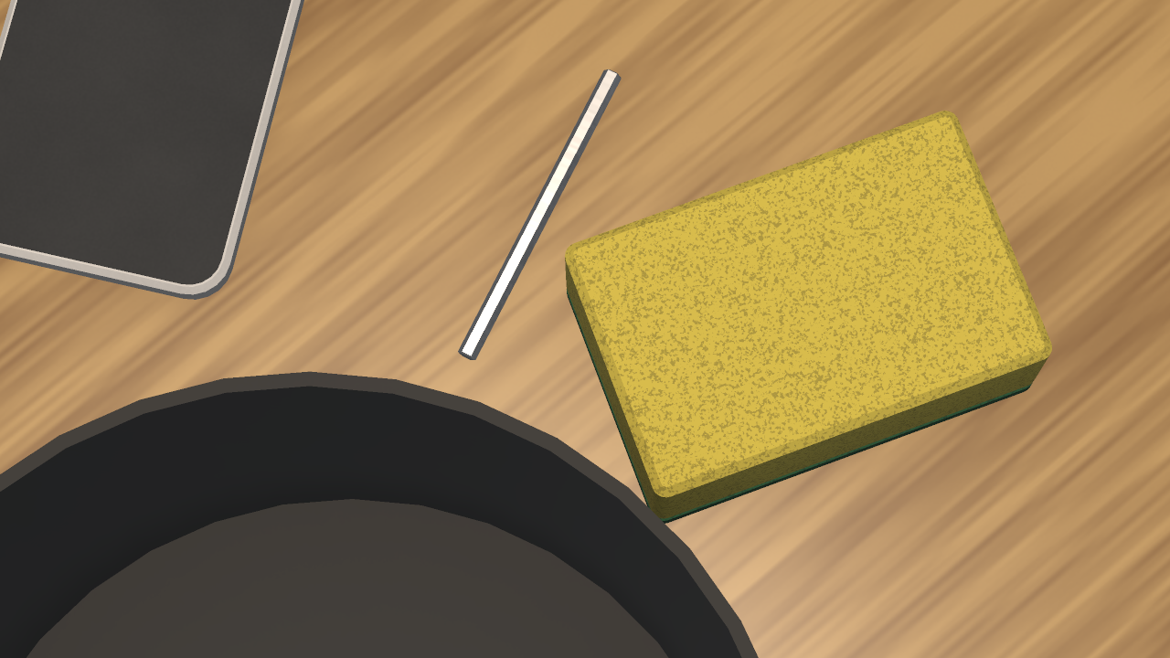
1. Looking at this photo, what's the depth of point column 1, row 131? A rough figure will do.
0.76 m.
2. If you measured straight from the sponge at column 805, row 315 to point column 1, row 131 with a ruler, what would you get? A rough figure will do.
0.20 m.
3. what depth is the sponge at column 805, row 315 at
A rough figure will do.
0.72 m.
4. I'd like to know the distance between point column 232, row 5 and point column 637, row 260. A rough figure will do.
0.12 m.
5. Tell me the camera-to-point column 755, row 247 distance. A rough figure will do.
0.72 m.
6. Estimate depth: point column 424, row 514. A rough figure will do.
0.74 m.
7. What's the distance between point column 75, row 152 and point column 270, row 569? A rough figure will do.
0.11 m.
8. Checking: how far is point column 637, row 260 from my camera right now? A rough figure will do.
0.72 m.
